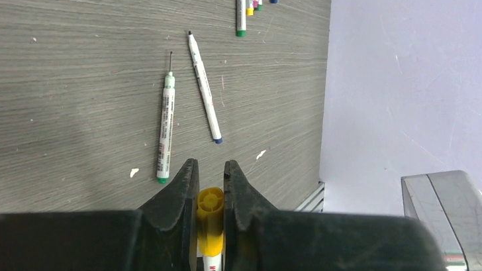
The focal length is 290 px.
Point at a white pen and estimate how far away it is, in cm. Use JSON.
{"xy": [198, 63], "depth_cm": 29.6}
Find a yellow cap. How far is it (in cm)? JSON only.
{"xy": [210, 196], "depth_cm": 12.2}
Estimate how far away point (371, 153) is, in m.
0.627
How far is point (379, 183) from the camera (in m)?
0.631
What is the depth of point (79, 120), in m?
0.215
